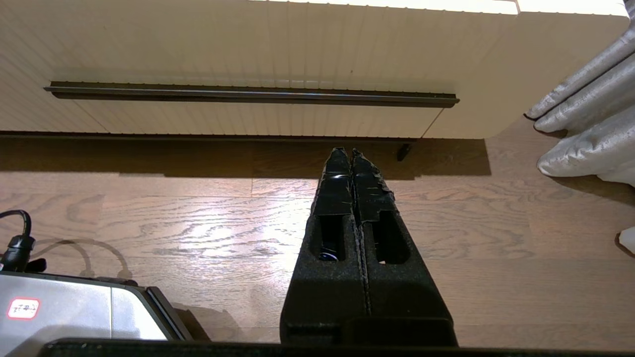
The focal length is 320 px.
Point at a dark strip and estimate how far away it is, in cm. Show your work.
Position in the image: (65, 89)
Endpoints: (45, 89), (458, 101)
Apparent size = √((458 - 45)² + (101 - 89)²) = 413 px
Physical size ≈ 58.1 cm
Distance from the camera = focal length · physical size / apparent size = 320 · 58.1 / 413 = 45.0 cm
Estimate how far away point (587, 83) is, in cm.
63.3
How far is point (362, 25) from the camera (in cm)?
35.1
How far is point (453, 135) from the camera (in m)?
0.600
